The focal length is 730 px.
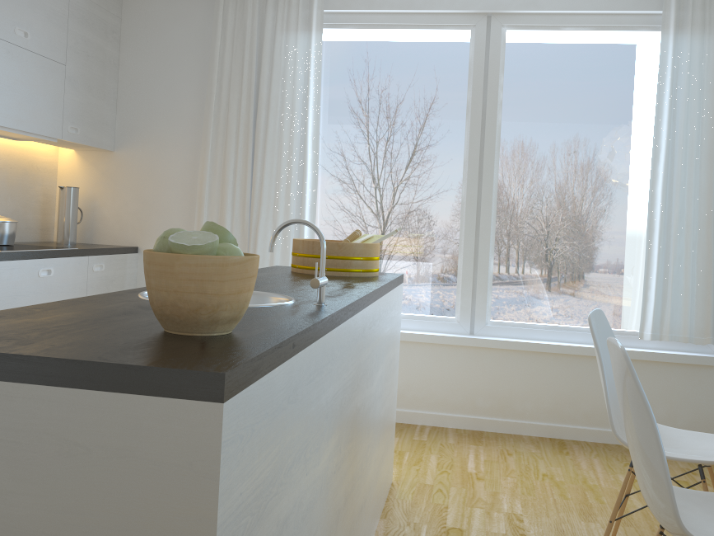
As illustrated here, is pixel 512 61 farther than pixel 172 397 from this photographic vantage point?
Yes

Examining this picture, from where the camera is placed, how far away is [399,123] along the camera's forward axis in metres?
4.42

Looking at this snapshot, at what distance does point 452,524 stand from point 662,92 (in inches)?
104

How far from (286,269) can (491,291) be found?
1.61 meters

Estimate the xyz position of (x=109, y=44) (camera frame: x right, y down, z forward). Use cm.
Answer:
(-154, -139, 447)

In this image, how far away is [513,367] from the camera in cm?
429

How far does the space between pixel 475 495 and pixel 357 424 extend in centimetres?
132

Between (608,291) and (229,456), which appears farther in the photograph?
(608,291)

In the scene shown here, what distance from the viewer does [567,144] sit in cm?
427

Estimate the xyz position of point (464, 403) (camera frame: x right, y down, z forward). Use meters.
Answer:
(0.63, 0.80, 4.35)

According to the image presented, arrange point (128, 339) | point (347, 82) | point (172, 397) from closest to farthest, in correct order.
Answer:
point (172, 397), point (128, 339), point (347, 82)

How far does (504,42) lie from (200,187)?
204 cm

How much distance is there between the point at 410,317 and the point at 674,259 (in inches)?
59.9

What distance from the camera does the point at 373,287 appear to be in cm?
249

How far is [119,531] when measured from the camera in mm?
1006

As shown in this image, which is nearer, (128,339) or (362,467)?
(128,339)

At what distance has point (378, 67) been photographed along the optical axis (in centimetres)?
443

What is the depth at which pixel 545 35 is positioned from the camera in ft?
14.0

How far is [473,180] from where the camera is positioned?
434cm

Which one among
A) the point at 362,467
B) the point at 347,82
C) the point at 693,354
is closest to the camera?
the point at 362,467

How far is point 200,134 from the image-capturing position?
4534mm

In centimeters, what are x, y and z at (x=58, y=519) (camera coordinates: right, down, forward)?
(-41, 35, 102)

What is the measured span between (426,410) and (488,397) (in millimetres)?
376
